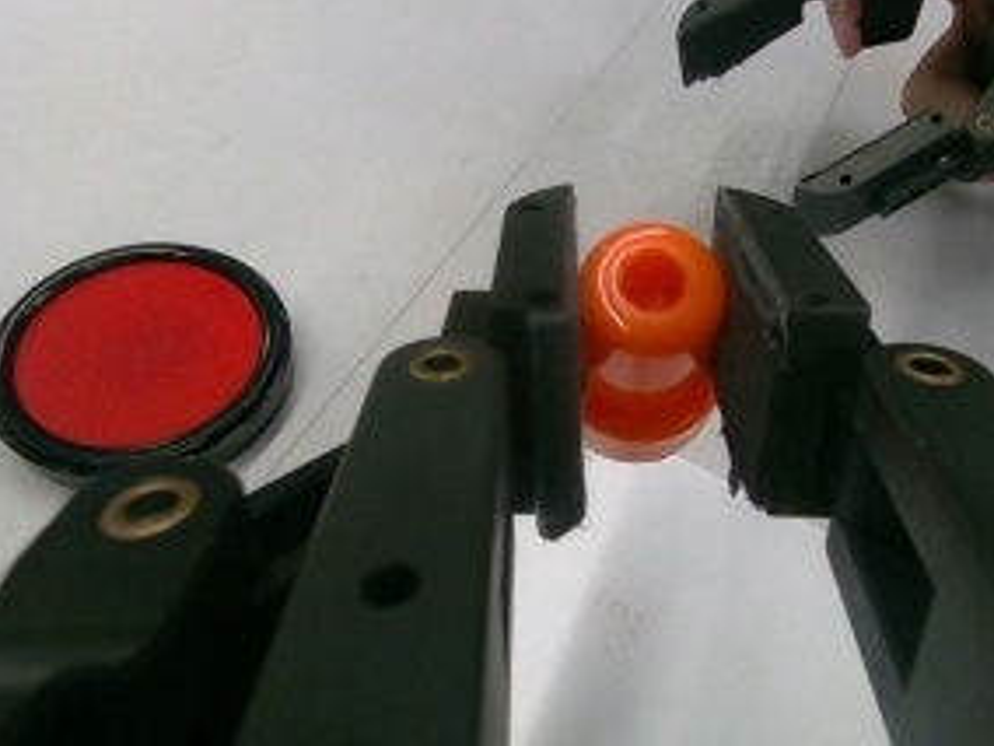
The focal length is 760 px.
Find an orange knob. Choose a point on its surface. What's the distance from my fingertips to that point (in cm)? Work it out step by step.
Where the fingertips would meet: at (625, 293), depth ≈ 10.8 cm
Orange knob: at (649, 271), depth ≈ 10.4 cm
Forward = object depth - fingertip depth = 10.4 - 10.8 = -0.4 cm
Right of the fingertips ≈ 0.3 cm
Down from the fingertips ≈ -0.3 cm
Distance = sqrt(forward^2 + right^2 + down^2) = sqrt((-0.4)^2 + 0.3^2 + (-0.3)^2) = 0.6 cm
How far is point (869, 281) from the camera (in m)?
0.274
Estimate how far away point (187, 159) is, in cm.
24.2
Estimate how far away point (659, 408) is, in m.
0.108
